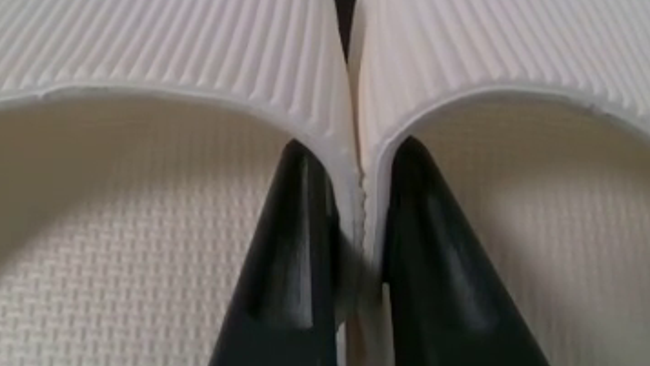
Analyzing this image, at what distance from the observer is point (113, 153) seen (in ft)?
0.656

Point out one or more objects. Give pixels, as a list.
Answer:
- cream slippers [188,90]

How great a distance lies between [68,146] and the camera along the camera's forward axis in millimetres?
195

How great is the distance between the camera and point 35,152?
18.9cm

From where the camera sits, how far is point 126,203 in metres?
0.195
